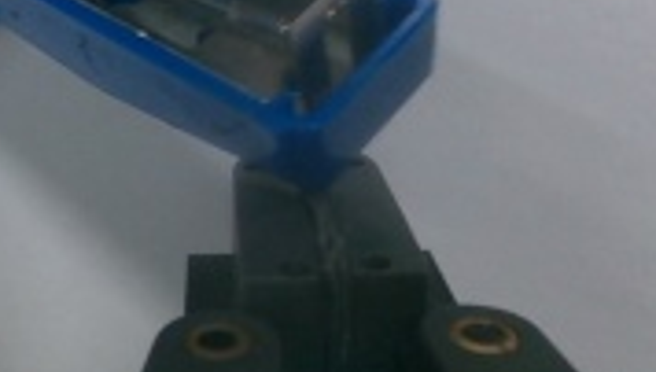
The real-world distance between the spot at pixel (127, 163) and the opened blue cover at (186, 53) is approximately 54 mm.
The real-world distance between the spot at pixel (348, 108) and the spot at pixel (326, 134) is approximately 4 mm.
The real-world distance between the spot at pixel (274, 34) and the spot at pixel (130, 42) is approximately 15 mm.
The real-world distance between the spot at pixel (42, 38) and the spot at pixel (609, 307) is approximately 98 mm.
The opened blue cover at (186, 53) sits 86 mm from the camera.
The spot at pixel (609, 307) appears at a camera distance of 135 mm.
